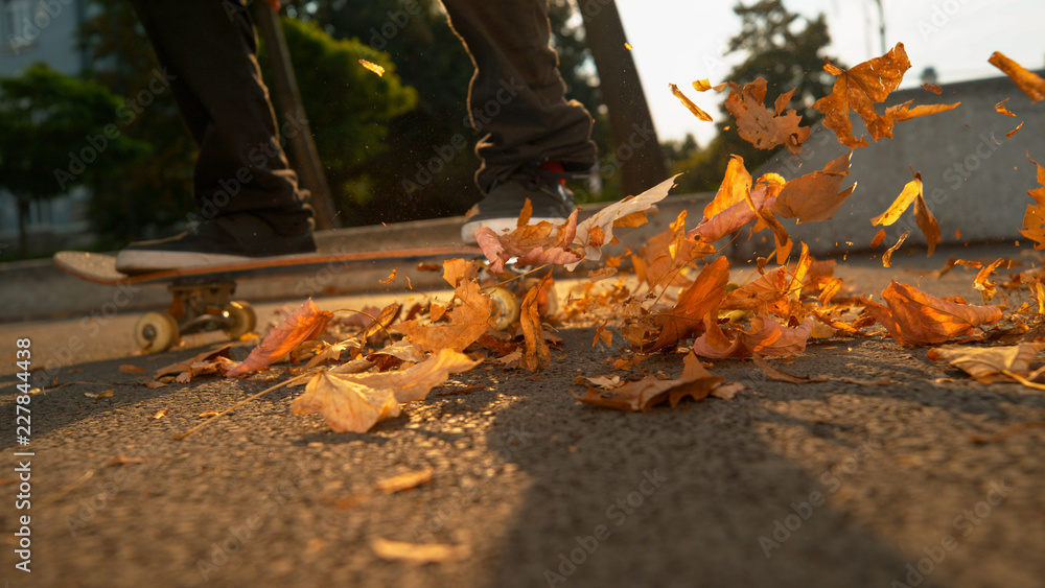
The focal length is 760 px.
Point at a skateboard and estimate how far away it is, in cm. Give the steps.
Position in the image: (219, 287)
Edge pixels: (66, 272), (511, 290)
Size in the image = √((511 - 66)² + (290 - 272)²) = 445 px
Real size ≈ 67.4 cm
Depth = focal length × real size / size in the image = 760 × 67.4 / 445 = 115.1 cm
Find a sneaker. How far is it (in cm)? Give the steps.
Position in the image: (214, 245)
Edge pixels: (116, 258), (310, 233)
Size in the image = √((310 - 116)² + (258 - 233)²) = 196 px
Real size ≈ 28.7 cm
Depth = focal length × real size / size in the image = 760 × 28.7 / 196 = 111.3 cm
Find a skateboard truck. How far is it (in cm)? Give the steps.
Position in the image: (195, 314)
Edge pixels: (135, 331), (249, 304)
Size in the image = √((249 - 135)² + (331 - 304)²) = 117 px
Real size ≈ 18.0 cm
Depth = focal length × real size / size in the image = 760 × 18.0 / 117 = 116.9 cm
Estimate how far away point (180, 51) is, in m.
1.087
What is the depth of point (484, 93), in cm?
94.4
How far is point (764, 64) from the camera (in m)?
0.744
